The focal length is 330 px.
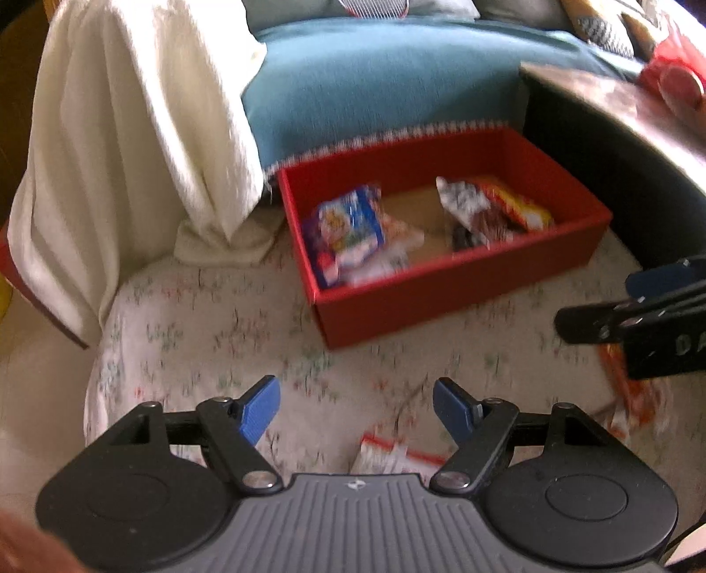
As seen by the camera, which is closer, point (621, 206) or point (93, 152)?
point (93, 152)

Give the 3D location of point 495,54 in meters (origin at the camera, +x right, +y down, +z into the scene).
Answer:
(0.183, -0.329, 0.306)

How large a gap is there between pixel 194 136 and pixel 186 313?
0.169 metres

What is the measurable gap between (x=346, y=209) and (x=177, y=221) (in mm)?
200

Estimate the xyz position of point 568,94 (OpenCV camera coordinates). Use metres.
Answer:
(0.237, -0.235, 0.250)

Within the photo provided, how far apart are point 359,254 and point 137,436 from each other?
8.08 inches

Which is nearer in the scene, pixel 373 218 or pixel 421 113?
pixel 373 218

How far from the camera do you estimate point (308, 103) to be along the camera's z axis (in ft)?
0.900

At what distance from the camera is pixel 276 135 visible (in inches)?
11.05

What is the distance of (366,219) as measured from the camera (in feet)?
0.865

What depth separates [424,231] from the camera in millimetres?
326

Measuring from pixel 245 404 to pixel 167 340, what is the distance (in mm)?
221

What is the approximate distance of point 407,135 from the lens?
32.3 centimetres

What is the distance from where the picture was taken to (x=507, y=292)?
0.883 ft

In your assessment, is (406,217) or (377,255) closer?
(377,255)

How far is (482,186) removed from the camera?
12.17 inches

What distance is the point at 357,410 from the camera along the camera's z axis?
0.229 metres

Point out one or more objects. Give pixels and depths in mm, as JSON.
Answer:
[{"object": "blue-and-white snack bag", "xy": [349, 228], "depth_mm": 264}, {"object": "yellow-and-red packet", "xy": [516, 202], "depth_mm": 285}, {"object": "red-and-white packet", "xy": [388, 454], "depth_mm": 207}, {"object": "orange packet", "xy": [630, 396], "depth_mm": 203}, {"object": "red box", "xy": [441, 304], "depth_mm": 249}, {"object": "brown-and-white packet", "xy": [468, 211], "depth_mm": 293}]
